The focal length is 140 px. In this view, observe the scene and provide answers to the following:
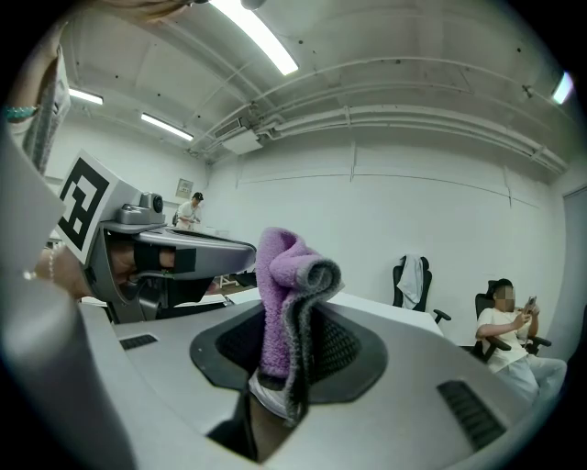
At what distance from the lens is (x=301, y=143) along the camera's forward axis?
2.342 m

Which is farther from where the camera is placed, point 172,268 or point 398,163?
point 398,163

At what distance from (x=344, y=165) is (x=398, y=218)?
3.498ft

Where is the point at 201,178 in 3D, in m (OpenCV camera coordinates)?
(-2.988, -1.715, 3.797)

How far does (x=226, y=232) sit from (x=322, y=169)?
7.303ft

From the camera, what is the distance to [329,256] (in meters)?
1.875

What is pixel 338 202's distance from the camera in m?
1.882

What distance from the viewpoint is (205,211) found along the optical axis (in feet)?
12.773

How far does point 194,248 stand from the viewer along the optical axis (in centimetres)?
9.1

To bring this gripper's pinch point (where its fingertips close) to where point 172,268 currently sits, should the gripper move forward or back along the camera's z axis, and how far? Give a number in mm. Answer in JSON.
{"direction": "back", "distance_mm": 24}

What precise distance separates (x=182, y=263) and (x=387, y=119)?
7.093ft

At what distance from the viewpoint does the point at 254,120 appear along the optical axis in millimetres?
2184

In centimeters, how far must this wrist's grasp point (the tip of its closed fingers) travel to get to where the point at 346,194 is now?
197.0

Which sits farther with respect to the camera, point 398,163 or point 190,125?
point 190,125

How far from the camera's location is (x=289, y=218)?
2.277 metres

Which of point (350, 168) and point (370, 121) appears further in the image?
point (350, 168)

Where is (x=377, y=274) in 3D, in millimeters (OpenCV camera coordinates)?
(1022, 518, 1522)

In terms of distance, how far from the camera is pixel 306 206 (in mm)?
2137

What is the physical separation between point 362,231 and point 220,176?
13.217 feet

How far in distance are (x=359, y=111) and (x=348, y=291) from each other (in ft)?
7.450

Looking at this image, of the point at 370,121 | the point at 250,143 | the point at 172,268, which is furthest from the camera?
the point at 250,143

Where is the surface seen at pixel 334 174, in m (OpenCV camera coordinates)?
(0.600, -0.862, 1.960)

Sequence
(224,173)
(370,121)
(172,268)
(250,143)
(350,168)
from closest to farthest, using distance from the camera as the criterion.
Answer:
(172,268)
(370,121)
(350,168)
(250,143)
(224,173)

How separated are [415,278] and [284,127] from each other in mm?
2646

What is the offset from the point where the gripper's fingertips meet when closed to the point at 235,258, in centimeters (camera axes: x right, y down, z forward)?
(-4.4, -3.0, 0.7)

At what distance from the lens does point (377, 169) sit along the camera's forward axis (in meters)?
1.644

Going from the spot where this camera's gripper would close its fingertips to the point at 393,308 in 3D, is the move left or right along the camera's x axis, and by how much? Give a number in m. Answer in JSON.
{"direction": "right", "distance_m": 0.254}
